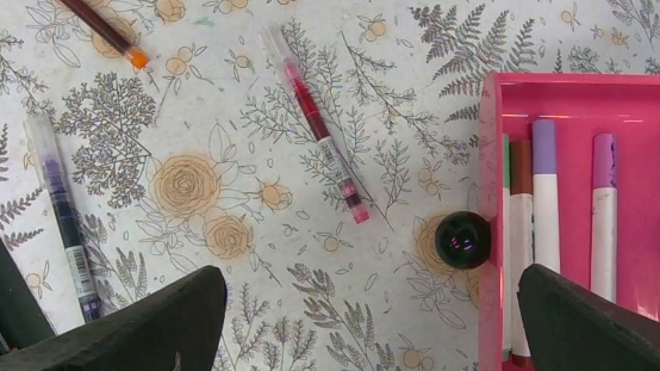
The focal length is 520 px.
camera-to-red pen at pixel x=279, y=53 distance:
13.1 in
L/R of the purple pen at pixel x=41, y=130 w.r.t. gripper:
Left
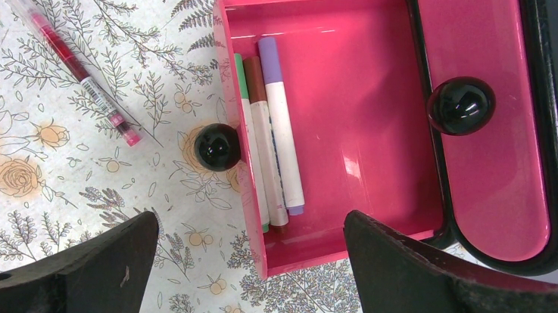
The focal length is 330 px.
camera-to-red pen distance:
9.0 in
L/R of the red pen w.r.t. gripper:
Left
